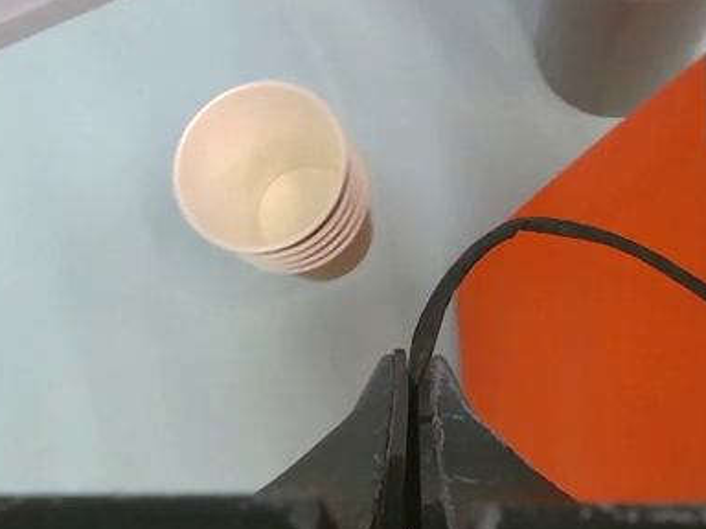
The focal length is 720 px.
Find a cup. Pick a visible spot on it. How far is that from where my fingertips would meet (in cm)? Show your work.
Where the fingertips would meet: at (412, 366), depth ≈ 14.9 cm
Cup: at (271, 175), depth ≈ 43.2 cm
Forward = object depth − fingertip depth = 43.2 − 14.9 = 28.3 cm
Right of the fingertips ≈ -8.9 cm
Down from the fingertips ≈ -8.1 cm
Straight-line distance = √(forward² + right² + down²) = √(28.3² + (-8.9)² + (-8.1)²) = 30.8 cm
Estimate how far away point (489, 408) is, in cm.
38.5
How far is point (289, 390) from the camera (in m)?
0.468
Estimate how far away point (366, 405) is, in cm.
11.3
